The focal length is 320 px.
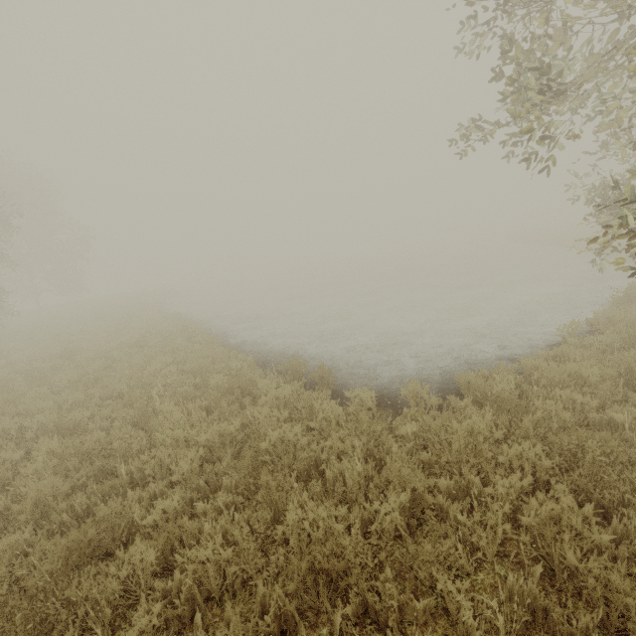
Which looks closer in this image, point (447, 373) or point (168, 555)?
point (168, 555)

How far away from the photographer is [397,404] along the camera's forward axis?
6043mm

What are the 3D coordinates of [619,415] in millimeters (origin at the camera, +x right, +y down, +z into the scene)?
(4123, 1338, 4348)

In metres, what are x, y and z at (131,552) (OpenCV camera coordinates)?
(-1.81, 2.28, 3.09)

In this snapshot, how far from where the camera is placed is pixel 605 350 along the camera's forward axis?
6789 mm

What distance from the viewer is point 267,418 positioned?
4.77 metres

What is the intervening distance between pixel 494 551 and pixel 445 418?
194cm

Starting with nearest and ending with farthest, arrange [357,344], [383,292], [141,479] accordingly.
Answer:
[141,479] < [357,344] < [383,292]

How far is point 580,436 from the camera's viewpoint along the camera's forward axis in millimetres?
3697

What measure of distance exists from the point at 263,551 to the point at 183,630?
2.99 ft

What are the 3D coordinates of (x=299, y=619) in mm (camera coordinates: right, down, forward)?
(-148, 2429, 2561)

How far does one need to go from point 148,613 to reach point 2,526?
9.54ft

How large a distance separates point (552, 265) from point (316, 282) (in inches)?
729

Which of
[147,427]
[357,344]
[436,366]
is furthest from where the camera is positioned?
[357,344]

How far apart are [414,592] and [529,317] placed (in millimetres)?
10090

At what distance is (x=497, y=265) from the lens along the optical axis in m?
25.4

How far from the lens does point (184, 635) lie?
9.11 ft

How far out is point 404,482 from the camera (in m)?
3.85

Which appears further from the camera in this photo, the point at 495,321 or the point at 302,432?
the point at 495,321

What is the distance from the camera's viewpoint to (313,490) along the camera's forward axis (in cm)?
412

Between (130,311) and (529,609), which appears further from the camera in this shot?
(130,311)

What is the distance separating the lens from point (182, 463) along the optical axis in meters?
4.26
